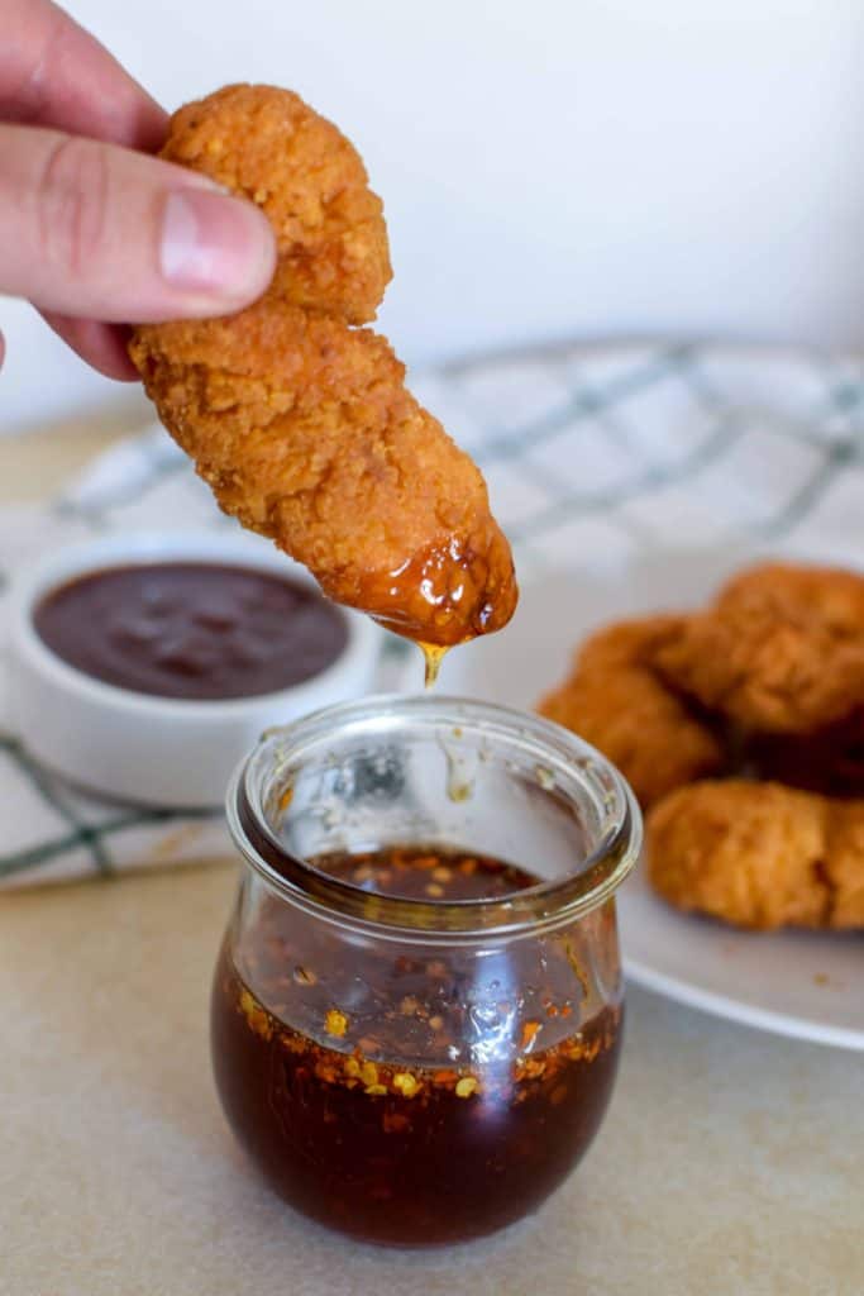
1. please estimate depth for the fried chicken strip at (324, 389)
In mm, please. No need to be exact.
roughly 361 millimetres
2. Need depth of the glass jar at (423, 965) from the camera. In mm, please. No need to be exact.
roughly 366 millimetres
3. Can you estimate how far the fried chicken strip at (324, 389) is from the dark brown sauce in bowl at (191, 629) in mm? No need to be exact.
roughly 182 millimetres
4. I'm wondering how far the glass jar at (423, 965) is from the jar rim at (440, 911). In mm, please. No need to be exact.
roughly 14 millimetres
